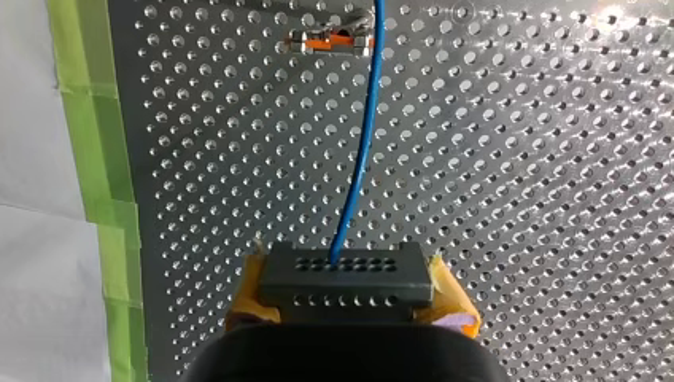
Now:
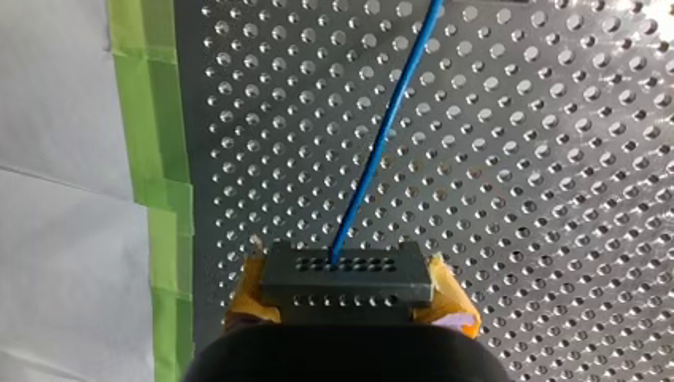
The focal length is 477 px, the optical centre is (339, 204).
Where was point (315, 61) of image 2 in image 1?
[238, 92]
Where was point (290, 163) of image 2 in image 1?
[223, 179]
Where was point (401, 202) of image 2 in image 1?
[320, 209]
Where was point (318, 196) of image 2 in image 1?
[250, 207]
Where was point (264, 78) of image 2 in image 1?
[195, 108]
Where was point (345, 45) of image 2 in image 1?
[262, 79]
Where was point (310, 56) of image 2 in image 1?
[234, 88]
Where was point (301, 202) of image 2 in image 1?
[235, 213]
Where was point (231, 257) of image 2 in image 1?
[176, 265]
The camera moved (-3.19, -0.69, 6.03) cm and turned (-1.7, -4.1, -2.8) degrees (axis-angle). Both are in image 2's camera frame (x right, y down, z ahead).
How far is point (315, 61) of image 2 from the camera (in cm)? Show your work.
Same point in image 1: (238, 92)
Lens distortion: small
Corrected for the turn = (238, 92) rotated by (1.7, 4.1, 2.8) degrees = (278, 74)
Disparity in x = 278 - 315 = -37 px
Pixels from centre = 278 - 339 = -61 px
Depth = (focal length * move right - pixels from centre * move ahead) / disparity = (477 * (-3.19) - (-61) * 6.03) / (-37) = (-1521.63 - (-367.83)) / (-37) = -1153.8 / (-37) = 31.2 cm
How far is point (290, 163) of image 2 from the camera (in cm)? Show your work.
Same point in image 1: (223, 179)
Lens distortion: small
Corrected for the turn = (223, 179) rotated by (1.7, 4.1, 2.8) degrees = (260, 161)
Disparity in x = 260 - 290 = -30 px
Pixels from centre = 260 - 339 = -79 px
Depth = (focal length * move right - pixels from centre * move ahead) / disparity = (477 * (-3.19) - (-79) * 6.03) / (-30) = (-1521.63 - (-476.37)) / (-30) = -1045.26 / (-30) = 34.8 cm
